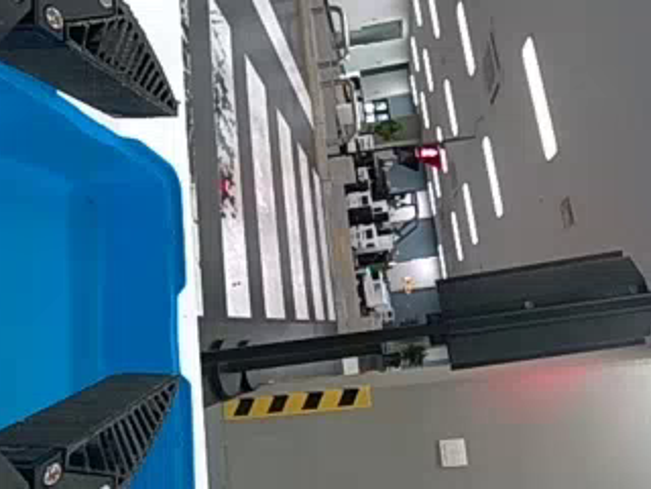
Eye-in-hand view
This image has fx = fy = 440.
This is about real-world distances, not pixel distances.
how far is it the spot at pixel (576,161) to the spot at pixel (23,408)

438 centimeters

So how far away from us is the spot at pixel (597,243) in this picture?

366 centimeters

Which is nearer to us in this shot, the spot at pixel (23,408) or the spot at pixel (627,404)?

the spot at pixel (23,408)

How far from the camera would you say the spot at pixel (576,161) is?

385 centimeters

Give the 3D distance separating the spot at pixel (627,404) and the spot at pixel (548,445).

42 centimeters

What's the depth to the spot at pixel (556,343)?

158 centimeters

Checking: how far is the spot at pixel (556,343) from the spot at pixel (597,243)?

257 centimeters

